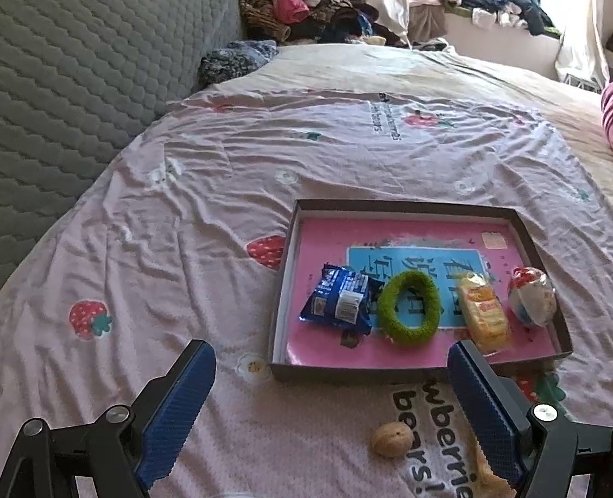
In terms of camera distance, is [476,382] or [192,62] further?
[192,62]

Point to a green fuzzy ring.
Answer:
[408, 307]

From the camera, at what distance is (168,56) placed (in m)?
0.835

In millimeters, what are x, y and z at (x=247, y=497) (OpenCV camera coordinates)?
(-51, 196, 210)

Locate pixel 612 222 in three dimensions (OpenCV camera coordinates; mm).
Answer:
(526, -49, 399)

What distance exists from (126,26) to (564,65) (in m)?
3.017

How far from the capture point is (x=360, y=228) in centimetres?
42.3

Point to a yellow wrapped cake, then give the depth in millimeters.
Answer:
(484, 311), 292 millimeters

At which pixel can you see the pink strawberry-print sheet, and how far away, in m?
[210, 217], 0.456 m

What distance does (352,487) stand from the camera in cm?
21.6

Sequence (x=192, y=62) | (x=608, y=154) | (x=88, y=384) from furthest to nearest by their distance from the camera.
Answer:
(x=192, y=62) > (x=608, y=154) > (x=88, y=384)

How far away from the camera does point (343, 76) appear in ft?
3.094

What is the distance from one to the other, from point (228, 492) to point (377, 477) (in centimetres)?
12.0

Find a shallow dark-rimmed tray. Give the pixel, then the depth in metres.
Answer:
(285,283), 0.356 metres

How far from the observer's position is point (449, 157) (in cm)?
52.4

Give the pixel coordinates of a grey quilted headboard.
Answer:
[24, 86]

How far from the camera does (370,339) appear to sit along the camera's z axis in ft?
1.034

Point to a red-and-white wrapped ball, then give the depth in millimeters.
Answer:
(530, 296), 279 millimeters

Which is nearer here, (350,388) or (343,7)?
(350,388)

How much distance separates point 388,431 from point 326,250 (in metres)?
0.225

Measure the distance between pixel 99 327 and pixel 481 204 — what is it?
20.64 inches

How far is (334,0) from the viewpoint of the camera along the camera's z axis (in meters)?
1.466

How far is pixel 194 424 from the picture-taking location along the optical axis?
256 mm
